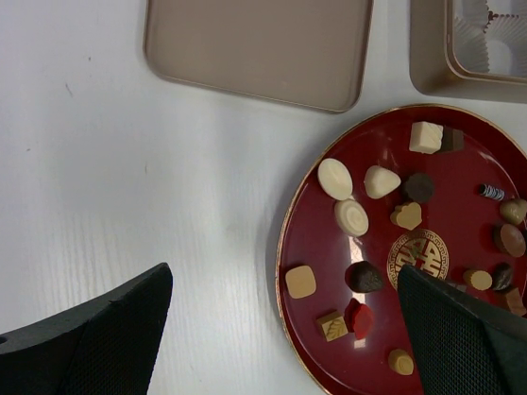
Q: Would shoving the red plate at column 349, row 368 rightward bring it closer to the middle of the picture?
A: no
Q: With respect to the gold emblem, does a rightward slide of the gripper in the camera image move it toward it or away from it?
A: toward it
